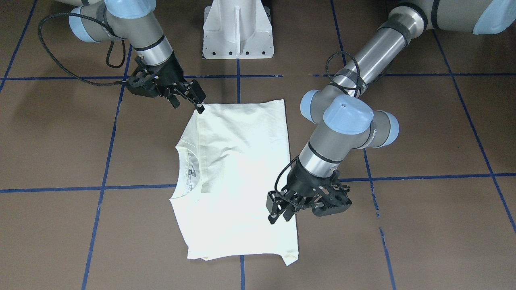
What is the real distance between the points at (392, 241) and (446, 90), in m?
0.610
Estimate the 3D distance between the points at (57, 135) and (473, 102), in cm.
142.3
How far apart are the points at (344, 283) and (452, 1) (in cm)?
73.9
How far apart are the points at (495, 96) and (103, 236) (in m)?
1.378
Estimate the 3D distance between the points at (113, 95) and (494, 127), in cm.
130.8
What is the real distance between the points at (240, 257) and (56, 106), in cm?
77.1
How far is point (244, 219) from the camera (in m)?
0.787
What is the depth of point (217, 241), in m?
0.759
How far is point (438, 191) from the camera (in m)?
0.853
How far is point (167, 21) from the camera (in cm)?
108.7
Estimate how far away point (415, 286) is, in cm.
73.6
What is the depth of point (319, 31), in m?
1.121
